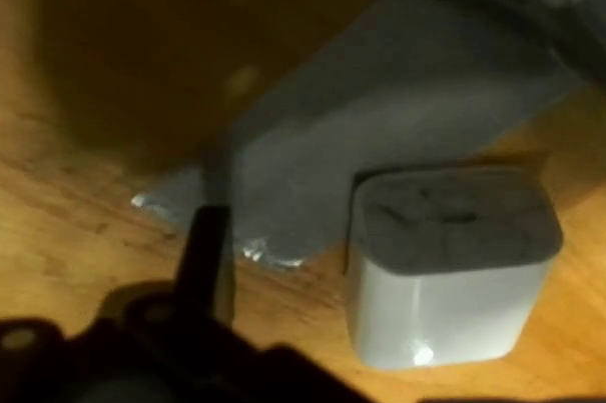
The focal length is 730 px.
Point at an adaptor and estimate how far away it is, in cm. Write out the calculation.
Location: (442, 297)
Endpoints: (347, 270), (552, 263)
Size in the image = √((552 − 347)² + (270 − 263)²) = 205 px
Physical size ≈ 4.4 cm
Distance = focal length × physical size / size in the image = 730 × 4.4 / 205 = 15.7 cm
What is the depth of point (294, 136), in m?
0.156
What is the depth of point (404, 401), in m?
0.271
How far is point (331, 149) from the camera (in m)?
0.160
